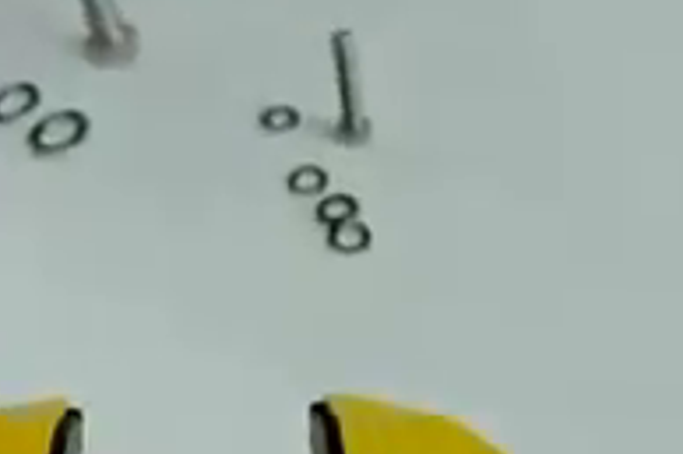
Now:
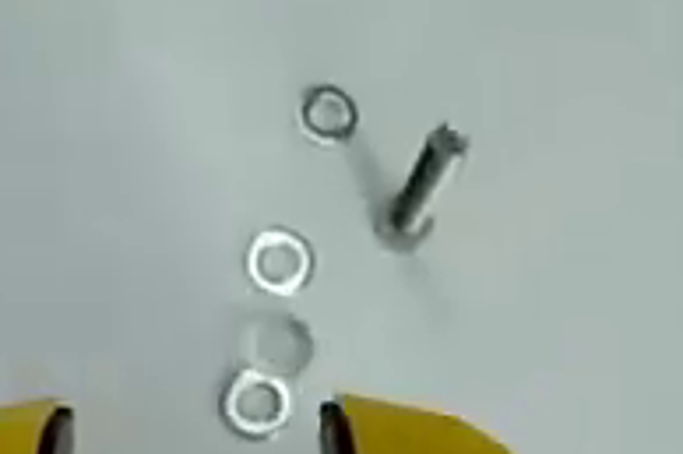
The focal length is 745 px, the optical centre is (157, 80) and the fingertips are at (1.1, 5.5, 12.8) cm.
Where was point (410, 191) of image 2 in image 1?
[346, 103]
